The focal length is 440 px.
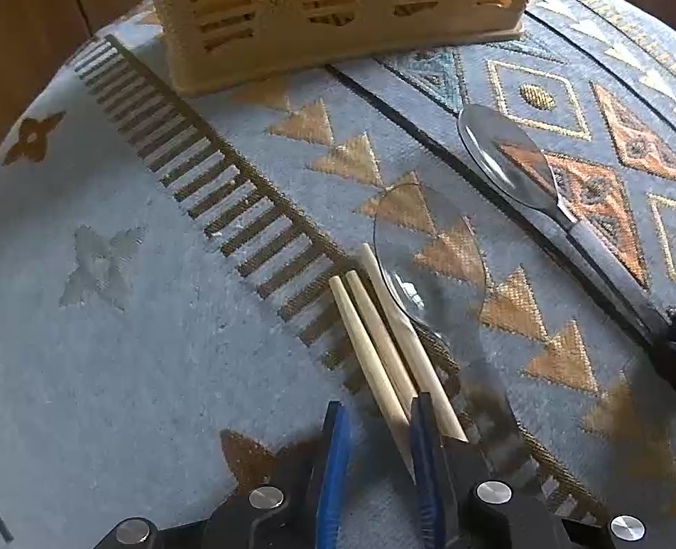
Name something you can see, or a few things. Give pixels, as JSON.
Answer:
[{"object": "clear spoon", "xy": [424, 255]}]

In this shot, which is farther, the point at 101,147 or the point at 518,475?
the point at 101,147

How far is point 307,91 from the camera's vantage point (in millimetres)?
182

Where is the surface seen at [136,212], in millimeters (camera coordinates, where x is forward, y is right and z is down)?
(160, -80, -25)

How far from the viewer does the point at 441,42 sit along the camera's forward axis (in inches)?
7.67

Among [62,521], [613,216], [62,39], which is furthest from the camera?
[62,39]

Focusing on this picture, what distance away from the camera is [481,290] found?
146mm

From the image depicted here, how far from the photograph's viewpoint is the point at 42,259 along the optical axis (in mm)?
153

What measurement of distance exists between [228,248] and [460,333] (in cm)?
8.6

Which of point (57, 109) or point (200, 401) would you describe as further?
point (57, 109)

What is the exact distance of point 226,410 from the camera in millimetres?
131

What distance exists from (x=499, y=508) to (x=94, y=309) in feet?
0.48

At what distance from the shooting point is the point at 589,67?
0.20 meters

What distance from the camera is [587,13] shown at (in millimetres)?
221

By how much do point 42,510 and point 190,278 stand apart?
0.349 feet

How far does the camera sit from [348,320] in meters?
0.14

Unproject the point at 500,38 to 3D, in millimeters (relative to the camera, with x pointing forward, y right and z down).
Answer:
(198, 83, -129)

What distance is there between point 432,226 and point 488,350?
0.05 metres
